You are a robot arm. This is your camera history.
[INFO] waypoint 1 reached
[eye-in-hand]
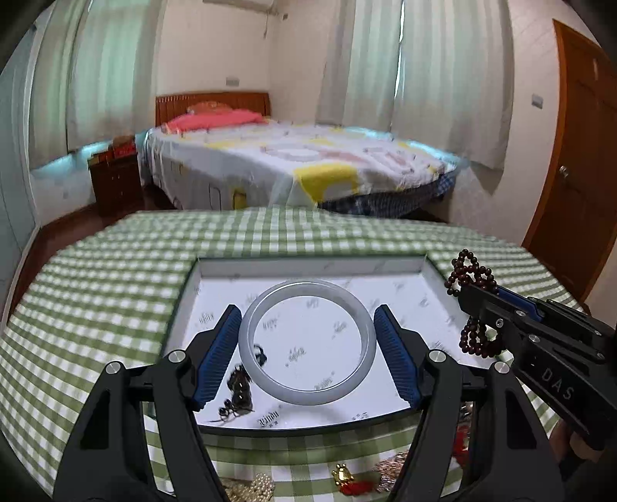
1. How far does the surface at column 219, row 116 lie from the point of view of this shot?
176.1 cm
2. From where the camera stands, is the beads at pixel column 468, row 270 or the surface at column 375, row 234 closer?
the beads at pixel column 468, row 270
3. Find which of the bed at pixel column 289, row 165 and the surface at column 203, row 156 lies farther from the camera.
the surface at column 203, row 156
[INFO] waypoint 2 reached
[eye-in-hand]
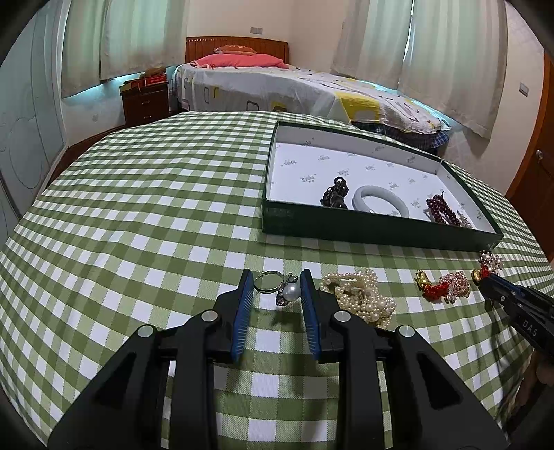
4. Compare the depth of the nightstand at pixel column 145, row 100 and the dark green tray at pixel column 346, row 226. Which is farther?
the nightstand
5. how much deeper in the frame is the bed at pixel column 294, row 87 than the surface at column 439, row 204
35.5 cm
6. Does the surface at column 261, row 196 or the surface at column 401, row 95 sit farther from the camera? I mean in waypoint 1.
the surface at column 401, row 95
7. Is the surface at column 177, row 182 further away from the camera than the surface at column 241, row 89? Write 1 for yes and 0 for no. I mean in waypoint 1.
0
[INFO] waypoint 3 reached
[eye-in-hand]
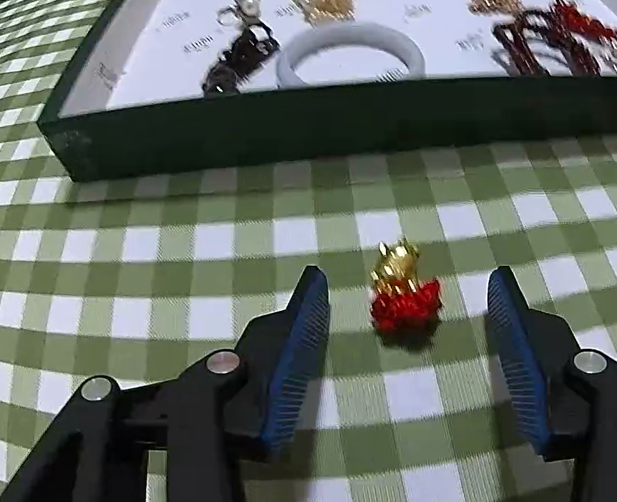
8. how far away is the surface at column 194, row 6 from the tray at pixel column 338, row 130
17.0 cm
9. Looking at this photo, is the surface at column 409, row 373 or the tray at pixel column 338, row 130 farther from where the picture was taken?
the tray at pixel column 338, row 130
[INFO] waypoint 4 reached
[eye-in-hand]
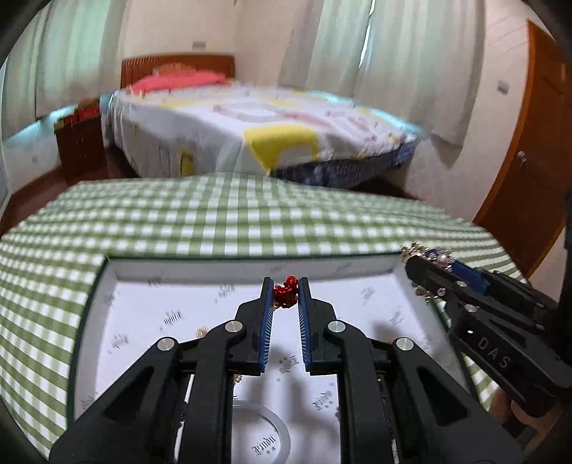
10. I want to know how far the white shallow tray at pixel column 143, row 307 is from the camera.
16.7 cm
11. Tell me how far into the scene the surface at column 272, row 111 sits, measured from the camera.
62.6 cm
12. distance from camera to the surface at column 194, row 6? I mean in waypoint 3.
24.9 cm
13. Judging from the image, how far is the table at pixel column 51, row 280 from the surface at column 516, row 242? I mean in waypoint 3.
17.1 cm
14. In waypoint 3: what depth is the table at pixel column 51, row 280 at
14.9 cm
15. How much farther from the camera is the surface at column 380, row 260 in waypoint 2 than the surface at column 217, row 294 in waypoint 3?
2.8 cm
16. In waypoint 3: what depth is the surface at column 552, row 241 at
13.8 cm
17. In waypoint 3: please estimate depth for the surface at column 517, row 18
18.7 cm
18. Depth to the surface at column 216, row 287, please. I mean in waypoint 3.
14.3 cm
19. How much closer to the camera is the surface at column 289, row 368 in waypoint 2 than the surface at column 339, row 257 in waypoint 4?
11.8 cm
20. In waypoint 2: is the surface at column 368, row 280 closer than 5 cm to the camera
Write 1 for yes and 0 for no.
0
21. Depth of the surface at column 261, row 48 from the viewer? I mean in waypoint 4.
178.8 cm
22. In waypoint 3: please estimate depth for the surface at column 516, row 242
14.0 cm
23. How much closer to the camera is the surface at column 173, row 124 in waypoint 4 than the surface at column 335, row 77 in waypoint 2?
103.2 cm
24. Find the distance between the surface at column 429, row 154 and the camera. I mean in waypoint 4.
129.3 cm
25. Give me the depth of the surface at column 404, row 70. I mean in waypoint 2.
122.3 cm
